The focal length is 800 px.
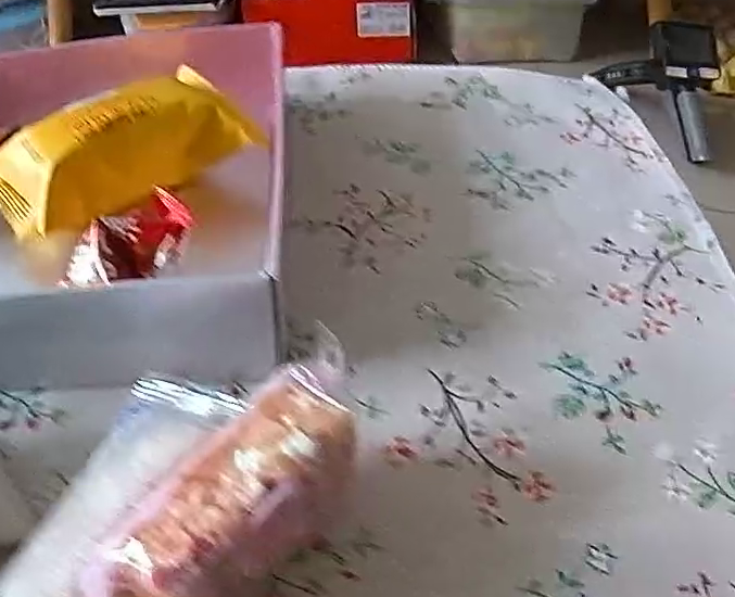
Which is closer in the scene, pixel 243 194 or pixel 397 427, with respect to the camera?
pixel 397 427

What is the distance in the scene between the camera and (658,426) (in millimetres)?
264

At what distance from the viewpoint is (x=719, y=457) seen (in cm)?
25.4

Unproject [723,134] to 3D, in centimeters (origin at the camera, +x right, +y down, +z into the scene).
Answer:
(50.7, -25.2, 106.0)

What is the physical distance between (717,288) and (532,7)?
0.889 m

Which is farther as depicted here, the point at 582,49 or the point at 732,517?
the point at 582,49

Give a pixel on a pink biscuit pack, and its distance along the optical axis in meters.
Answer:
[223, 498], 0.188 meters

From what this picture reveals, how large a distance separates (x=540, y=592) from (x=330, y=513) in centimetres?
6.7

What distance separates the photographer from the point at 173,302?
0.247 meters

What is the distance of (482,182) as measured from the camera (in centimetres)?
36.5

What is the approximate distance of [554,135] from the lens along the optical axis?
40.2 centimetres

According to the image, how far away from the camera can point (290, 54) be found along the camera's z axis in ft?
3.642

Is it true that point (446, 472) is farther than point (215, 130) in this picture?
No

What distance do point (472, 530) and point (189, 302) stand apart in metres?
0.111

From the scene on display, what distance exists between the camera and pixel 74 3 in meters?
1.083

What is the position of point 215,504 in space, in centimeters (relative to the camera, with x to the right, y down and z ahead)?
(-3.6, 4.9, 18.7)

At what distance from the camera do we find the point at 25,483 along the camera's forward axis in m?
0.239

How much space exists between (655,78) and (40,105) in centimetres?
82.9
